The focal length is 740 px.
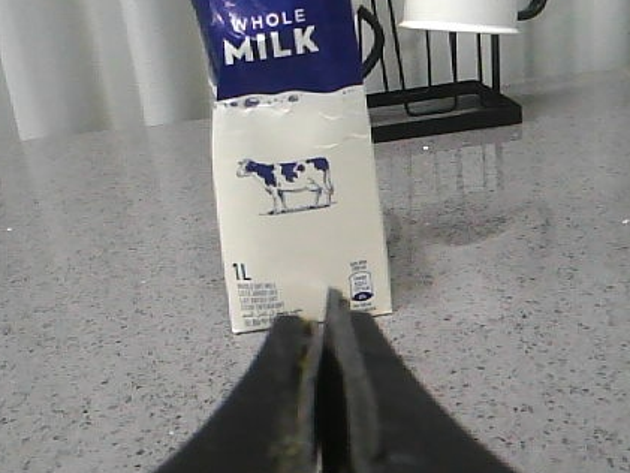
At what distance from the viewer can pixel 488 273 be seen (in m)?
0.369

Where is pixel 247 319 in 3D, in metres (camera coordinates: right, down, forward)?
(-0.030, 0.037, 0.335)

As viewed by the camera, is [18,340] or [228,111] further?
[18,340]

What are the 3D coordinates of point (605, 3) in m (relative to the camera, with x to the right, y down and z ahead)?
(0.299, -0.239, 0.750)

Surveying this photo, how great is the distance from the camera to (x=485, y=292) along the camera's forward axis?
351mm

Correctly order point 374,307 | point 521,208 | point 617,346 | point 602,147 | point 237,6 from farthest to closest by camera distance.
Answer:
point 602,147
point 521,208
point 374,307
point 617,346
point 237,6

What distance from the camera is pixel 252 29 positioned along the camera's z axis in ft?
0.912

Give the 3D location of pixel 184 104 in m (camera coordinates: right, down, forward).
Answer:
(-0.137, -0.139, 0.769)

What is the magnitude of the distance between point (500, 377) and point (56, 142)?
0.584m

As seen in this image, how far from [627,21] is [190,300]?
0.601 m

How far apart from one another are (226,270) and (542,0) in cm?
41.9

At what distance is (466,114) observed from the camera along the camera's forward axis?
615mm

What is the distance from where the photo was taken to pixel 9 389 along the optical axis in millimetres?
321

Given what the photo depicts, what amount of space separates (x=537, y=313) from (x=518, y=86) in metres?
0.477

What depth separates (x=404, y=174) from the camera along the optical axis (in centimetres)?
52.7

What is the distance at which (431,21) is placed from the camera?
21.70 inches

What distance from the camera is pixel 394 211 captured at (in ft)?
1.514

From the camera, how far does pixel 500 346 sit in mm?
307

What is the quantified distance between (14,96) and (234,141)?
0.532 m

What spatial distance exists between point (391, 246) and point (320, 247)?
0.334 feet

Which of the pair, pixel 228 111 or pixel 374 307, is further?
pixel 374 307

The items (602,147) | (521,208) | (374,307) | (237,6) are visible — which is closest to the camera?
(237,6)
